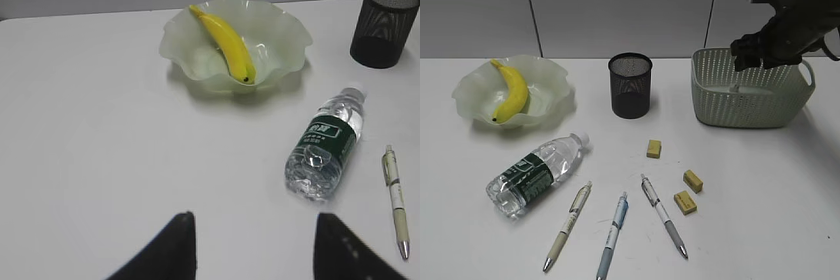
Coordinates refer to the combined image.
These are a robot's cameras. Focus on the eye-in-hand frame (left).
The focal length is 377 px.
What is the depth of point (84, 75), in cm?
54.2
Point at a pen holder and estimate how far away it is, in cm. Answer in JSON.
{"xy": [385, 25], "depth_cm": 53.7}
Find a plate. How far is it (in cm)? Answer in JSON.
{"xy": [288, 37], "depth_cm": 57.3}
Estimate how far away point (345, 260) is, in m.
0.088
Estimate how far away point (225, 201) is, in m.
0.406
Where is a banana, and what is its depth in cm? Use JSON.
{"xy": [227, 44], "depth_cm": 54.3}
